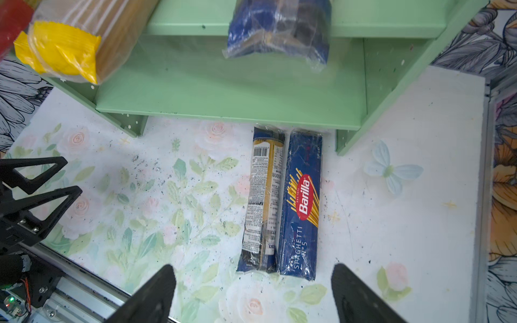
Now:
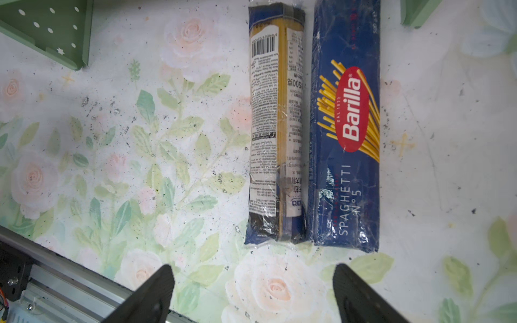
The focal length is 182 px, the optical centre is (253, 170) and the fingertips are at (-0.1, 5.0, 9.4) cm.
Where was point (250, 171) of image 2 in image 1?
[245, 223]
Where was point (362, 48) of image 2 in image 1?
[311, 165]
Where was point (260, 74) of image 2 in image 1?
[257, 167]
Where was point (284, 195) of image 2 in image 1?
[264, 240]
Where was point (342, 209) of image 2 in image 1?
[296, 252]
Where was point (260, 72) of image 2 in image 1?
[257, 165]
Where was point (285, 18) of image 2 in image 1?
[273, 139]
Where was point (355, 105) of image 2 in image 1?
[306, 194]
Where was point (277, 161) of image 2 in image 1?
[262, 219]
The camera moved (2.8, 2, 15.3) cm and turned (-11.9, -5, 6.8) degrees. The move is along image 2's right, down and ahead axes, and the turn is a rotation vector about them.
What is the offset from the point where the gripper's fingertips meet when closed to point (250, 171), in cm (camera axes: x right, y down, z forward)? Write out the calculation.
In image 1: (245, 223)
Lens distortion: small
With the camera's turn undone = (245, 223) rotated by (11.9, 5, -6.8) degrees = (265, 184)
Disparity in x = 265 − 250 = 15 px
Pixels from centre = 265 − 253 = 12 px
Depth = (focal length × move right − pixels from centre × move ahead) ÷ disparity = (182 × 2.8 − 12 × 15.3) ÷ 15 = (509.6 − 183.6) ÷ 15 = 326 ÷ 15 = 21.7 cm
Right of the camera = (x − centre x) × depth ÷ focal length = (250 − 253) × 21.7 ÷ 182 = -0.4 cm
Down from the camera = (y − centre y) × depth ÷ focal length = (171 − 170) × 21.7 ÷ 182 = 0.1 cm
From the fingertips = (right, down, depth) − fingertips = (-0.4, 0.1, 21.7) − (-0.1, 5.0, 9.4) = (-0.3, -4.9, 12.3) cm
If I closed now, would that point be between the fingertips? no
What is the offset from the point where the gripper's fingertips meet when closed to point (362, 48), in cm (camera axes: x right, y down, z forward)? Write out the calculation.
In image 1: (311, 165)
Lens distortion: small, but non-square pixels can throw off triangulation
Depth ≈ 18.9 cm
Right of the camera ≈ 11.4 cm
Down from the camera ≈ -12.0 cm
From the fingertips = (right, down, depth) − fingertips = (11.4, -12.0, 18.9) − (-0.1, 5.0, 9.4) = (11.5, -17.0, 9.5) cm
If I closed now, would that point be between the fingertips? no
